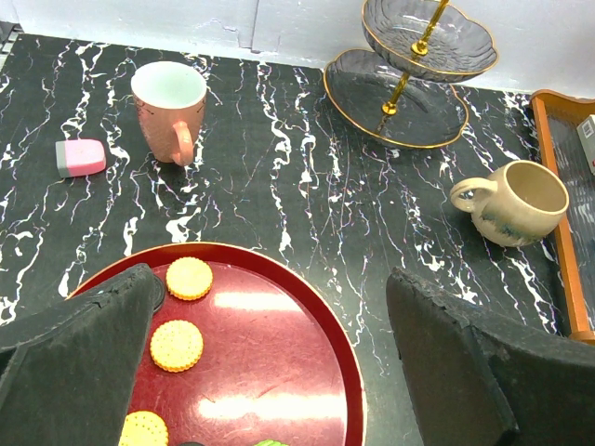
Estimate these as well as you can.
Prompt: In this image, which is closer: point (259, 269) or point (30, 78)?
Response: point (259, 269)

Prompt: From this vantage point, how far off is point (138, 178)?
Response: about 48.4 cm

Prompt: Along the viewing direction, how far away is point (266, 104)?
Response: about 61.5 cm

Prompt: Point (500, 214) — depth?
Response: about 50.2 cm

Prompt: Distance of point (61, 173) from the lens?
Response: about 45.1 cm

Prompt: What distance is there between point (500, 214) and point (266, 104)?
Response: about 35.9 cm

